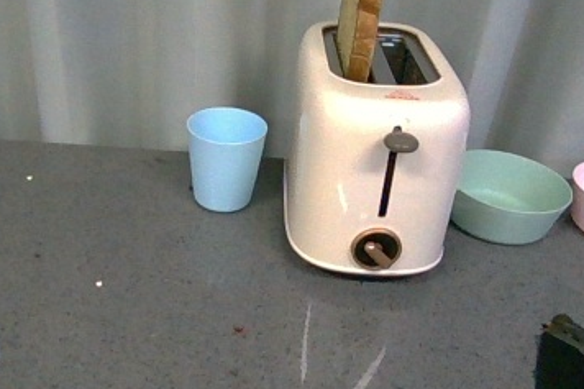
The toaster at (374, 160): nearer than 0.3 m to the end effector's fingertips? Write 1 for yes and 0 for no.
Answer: 0
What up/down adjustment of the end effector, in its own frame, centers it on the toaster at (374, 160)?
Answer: 0.151 m down
